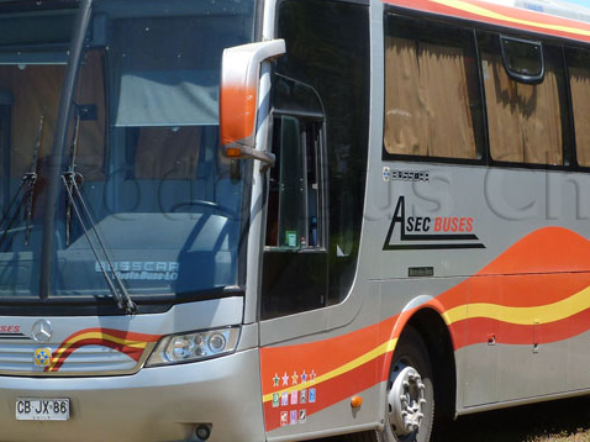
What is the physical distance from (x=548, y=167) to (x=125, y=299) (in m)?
5.01

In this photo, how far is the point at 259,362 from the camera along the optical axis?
31.3ft

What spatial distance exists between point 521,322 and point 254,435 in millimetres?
3904

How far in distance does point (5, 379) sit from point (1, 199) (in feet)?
3.80

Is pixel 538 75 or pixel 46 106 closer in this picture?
pixel 46 106

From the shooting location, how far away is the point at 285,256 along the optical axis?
9.81 meters

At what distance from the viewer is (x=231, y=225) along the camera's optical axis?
941 cm

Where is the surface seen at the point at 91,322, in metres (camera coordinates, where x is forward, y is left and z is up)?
(9.45, 1.26, -0.63)

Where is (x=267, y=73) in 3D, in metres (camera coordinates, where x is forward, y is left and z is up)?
(9.69, 0.18, 0.94)

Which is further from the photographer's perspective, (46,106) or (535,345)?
(535,345)

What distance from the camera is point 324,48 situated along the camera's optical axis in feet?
34.0

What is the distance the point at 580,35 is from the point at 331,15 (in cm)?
424

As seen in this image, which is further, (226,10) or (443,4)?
(443,4)

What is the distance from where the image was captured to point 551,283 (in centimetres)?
1319

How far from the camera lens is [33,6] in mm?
10239

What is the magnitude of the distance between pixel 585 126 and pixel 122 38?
211 inches

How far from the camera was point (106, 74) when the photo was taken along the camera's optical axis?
9805mm

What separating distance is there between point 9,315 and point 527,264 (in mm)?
4946

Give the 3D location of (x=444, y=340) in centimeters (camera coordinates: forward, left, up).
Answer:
(1174, -116, -92)

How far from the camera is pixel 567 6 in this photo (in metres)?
14.5

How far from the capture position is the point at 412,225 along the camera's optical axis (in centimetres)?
1125
